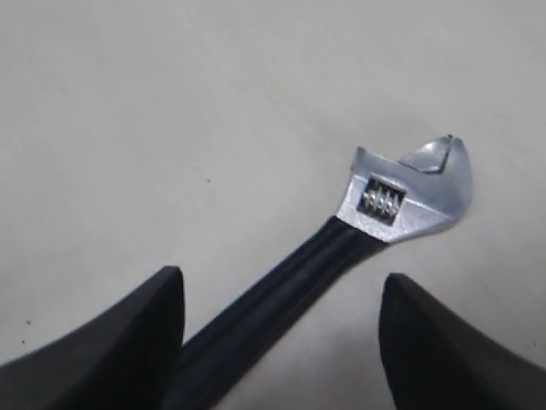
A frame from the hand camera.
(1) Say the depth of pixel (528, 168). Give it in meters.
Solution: 0.198 m
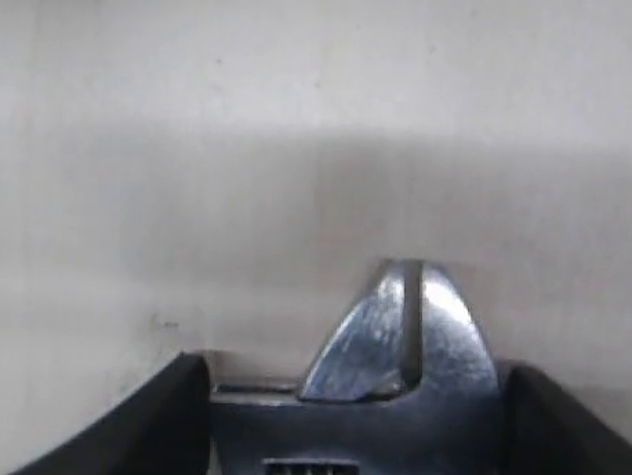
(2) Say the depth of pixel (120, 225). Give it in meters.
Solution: 0.120 m
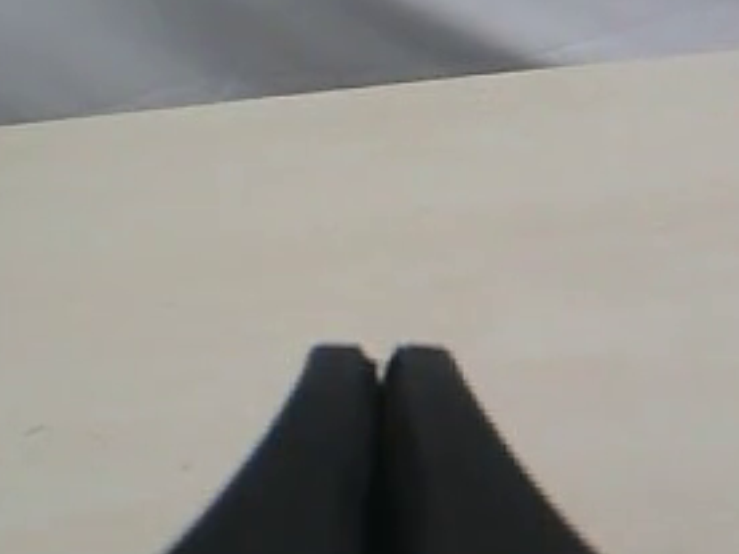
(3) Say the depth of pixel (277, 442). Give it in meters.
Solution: 0.098 m
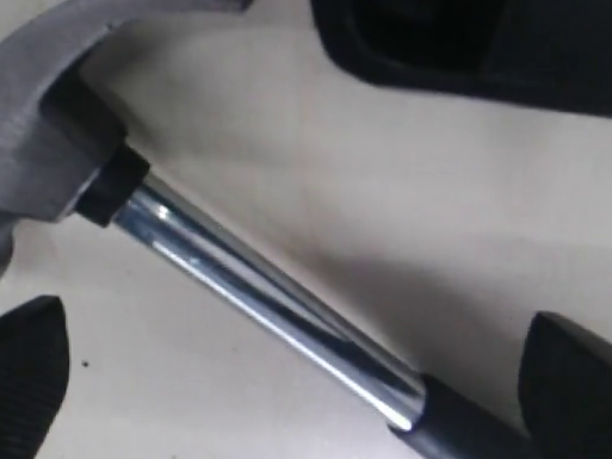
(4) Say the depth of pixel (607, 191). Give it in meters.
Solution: 0.132 m
